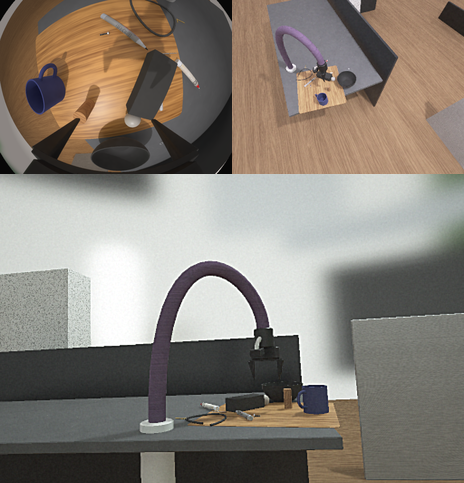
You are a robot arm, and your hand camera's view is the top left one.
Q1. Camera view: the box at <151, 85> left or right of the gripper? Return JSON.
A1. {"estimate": "right"}

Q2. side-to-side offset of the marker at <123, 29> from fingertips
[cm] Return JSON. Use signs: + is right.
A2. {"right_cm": 1.5}

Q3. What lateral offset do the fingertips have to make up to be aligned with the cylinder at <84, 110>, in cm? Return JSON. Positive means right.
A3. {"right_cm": -5.7}

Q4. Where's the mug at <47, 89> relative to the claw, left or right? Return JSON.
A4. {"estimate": "left"}

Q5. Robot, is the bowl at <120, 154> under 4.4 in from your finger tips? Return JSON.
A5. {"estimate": false}

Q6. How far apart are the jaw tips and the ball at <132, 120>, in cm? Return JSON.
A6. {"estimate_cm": 8.5}

